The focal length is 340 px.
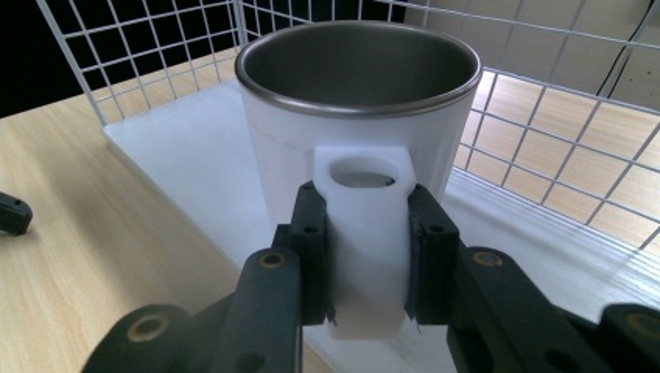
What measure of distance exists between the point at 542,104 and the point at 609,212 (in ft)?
0.51

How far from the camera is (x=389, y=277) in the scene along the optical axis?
78 millimetres

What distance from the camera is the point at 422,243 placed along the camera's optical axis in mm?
75

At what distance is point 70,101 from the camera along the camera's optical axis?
0.37 m

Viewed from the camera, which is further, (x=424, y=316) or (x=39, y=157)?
(x=39, y=157)

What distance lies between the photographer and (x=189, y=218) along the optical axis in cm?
20.6

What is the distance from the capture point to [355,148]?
99 millimetres

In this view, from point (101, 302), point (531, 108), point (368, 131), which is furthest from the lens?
point (531, 108)

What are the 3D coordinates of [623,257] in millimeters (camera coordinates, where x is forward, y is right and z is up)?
(178, 155, -38)

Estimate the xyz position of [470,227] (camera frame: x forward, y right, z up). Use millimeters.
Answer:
(194, 81, -24)

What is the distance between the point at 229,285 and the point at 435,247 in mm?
143

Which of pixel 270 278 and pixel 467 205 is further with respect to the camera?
pixel 467 205

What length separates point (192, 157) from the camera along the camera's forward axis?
0.25 m

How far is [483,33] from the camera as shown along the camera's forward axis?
1.41 meters

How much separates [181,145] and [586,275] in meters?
0.28

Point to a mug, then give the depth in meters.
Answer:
[358,117], 0.092 meters

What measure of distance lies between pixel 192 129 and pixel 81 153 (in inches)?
3.95

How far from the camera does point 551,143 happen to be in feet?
0.90
